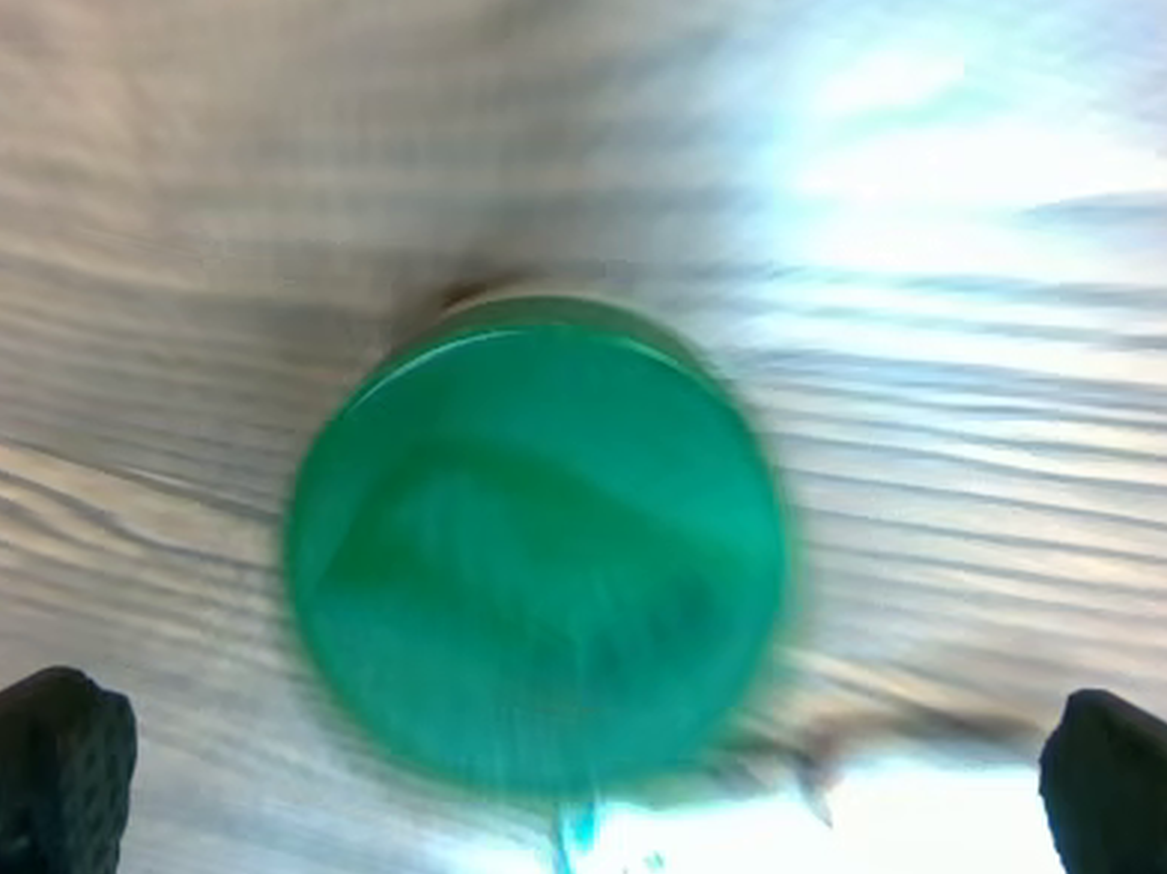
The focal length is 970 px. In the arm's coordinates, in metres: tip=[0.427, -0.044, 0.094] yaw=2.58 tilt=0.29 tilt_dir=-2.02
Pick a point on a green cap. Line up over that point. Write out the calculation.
Green cap: pixel (538, 529)
Where the gripper would land: (583, 636)
Offset right in the image: about -0.006 m
Offset up in the image: about 0.013 m
Image right, in the arm's axes = (cos(yaw), sin(yaw)) = (cos(2.58), sin(2.58)) = (-0.846, 0.533)
Image up, in the arm's axes = (-sin(yaw), cos(yaw)) = (-0.533, -0.846)
Move = offset right * image right + offset up * image up = -0.006 * (-0.846, 0.533) + 0.013 * (-0.533, -0.846) = (-0.002, -0.014) m
Goal = tip + move = (0.427, -0.044) + (-0.002, -0.014) = (0.425, -0.058) m
Length of the move = sqrt((-0.002)^2 + (-0.014)^2) = 0.014 m
Lined up before the move (within 0.02 m)? 0.014 < 0.02, so yes
